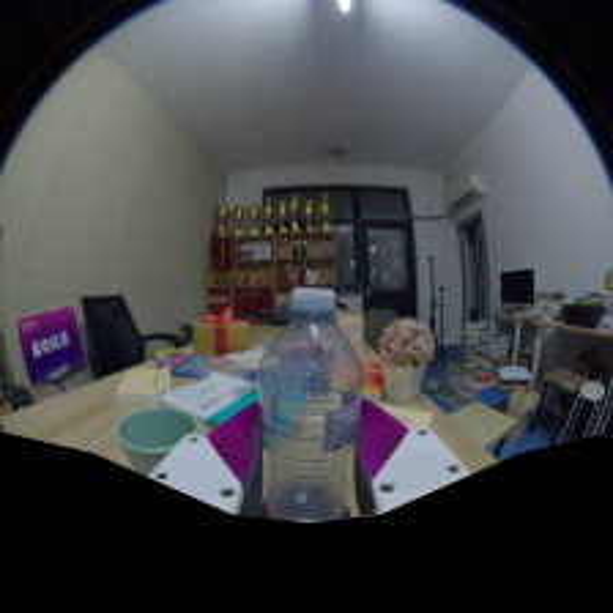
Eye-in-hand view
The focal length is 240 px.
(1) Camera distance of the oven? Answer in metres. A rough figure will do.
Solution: The camera can't see the oven from here.
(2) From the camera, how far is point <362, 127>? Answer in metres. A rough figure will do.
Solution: about 2.3 m
